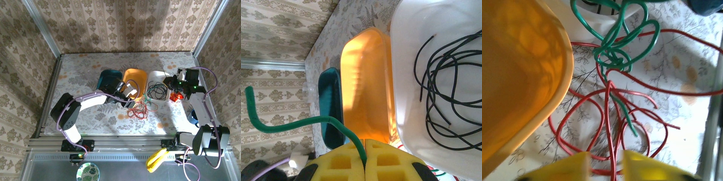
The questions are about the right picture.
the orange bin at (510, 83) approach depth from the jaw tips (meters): 0.07
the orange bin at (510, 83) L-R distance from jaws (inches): left by 3
